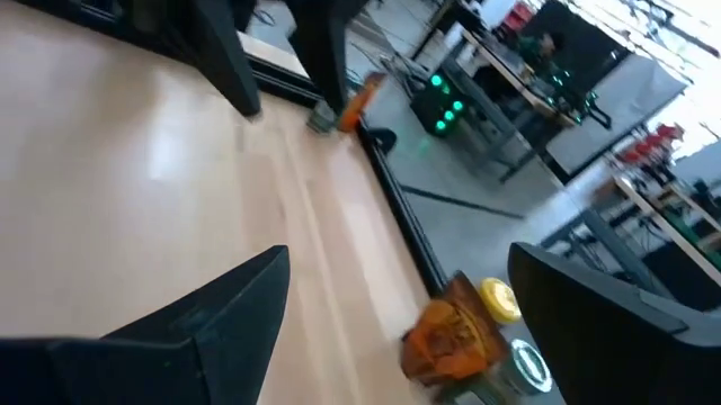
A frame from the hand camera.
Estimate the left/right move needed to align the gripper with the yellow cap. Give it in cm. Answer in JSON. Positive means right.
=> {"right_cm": 12.8}
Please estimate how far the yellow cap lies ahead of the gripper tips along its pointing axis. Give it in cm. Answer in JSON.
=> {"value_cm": 21.5}
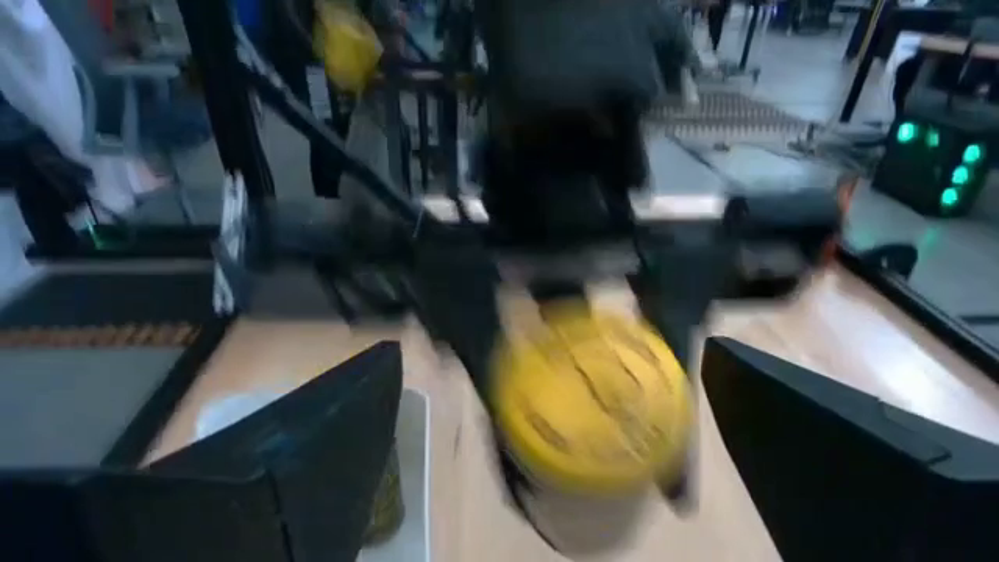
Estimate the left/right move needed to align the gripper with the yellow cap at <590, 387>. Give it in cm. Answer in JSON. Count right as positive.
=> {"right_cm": 1.3}
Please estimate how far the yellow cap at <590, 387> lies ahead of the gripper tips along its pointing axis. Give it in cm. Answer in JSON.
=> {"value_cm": 1.5}
